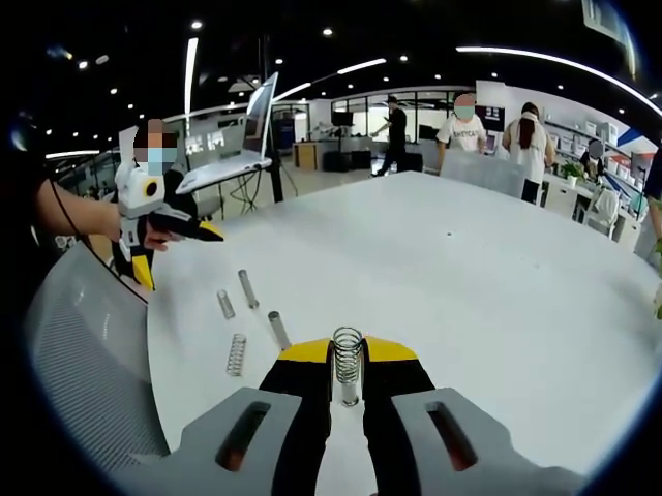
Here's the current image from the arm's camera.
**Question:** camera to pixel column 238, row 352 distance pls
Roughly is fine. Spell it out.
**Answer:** Eight inches

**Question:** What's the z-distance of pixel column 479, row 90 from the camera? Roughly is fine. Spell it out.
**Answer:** One hundred thirty inches

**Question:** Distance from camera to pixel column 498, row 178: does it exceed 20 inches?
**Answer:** Yes

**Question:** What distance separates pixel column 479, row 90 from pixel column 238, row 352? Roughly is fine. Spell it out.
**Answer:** Two hundred twenty-eight inches

